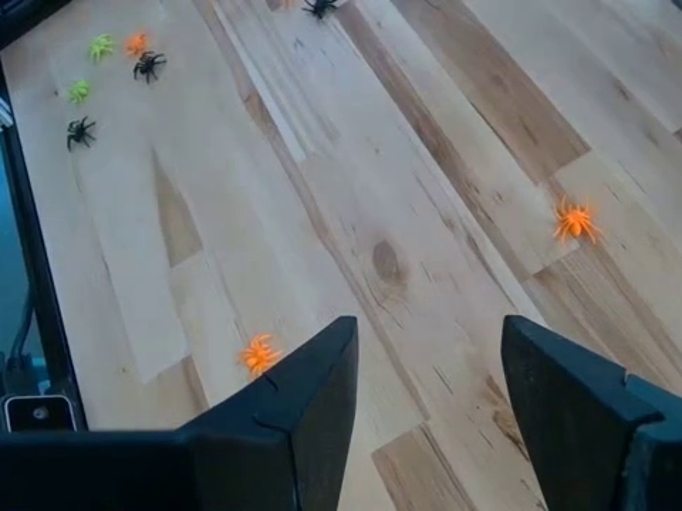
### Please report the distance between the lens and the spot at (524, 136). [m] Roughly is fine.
0.30 m.

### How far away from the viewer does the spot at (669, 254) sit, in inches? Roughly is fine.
10 in.

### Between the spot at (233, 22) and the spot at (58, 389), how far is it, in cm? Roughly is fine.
34 cm.

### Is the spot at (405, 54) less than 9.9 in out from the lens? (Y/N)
N.

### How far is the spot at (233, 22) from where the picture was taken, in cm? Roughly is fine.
43 cm.

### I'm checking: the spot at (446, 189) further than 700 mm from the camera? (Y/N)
N.

